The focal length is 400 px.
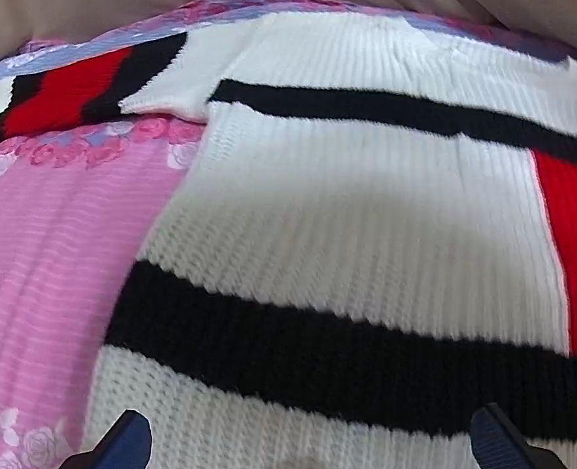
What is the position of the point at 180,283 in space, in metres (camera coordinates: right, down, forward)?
(-0.049, 0.021, 0.178)

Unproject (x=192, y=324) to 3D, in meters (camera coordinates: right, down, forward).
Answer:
(-0.042, 0.038, 0.167)

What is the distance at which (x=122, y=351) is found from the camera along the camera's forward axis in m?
0.156

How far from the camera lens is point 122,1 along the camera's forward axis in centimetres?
47.6

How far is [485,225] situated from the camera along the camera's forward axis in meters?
0.202

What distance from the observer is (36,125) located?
0.301 meters

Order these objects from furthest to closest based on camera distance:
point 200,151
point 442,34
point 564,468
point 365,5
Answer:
point 365,5, point 442,34, point 200,151, point 564,468

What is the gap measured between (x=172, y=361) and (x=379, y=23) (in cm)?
37.2

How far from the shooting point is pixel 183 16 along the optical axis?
0.470m

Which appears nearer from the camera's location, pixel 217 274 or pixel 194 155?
pixel 217 274

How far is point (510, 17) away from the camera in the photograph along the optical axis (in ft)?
1.323

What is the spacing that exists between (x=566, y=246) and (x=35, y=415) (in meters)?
0.297

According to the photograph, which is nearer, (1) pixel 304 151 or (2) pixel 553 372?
(2) pixel 553 372

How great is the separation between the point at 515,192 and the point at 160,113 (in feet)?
0.831

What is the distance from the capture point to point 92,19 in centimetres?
49.0

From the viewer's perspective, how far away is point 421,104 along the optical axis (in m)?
0.275

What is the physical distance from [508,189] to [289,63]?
19.8cm

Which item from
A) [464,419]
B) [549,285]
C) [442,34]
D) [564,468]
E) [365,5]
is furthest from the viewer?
[365,5]

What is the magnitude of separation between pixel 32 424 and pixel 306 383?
0.444ft

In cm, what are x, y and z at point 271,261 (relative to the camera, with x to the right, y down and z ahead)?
(-0.8, 1.3, 18.9)

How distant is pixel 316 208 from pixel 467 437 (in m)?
0.133

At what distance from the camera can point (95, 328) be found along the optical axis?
0.590 ft
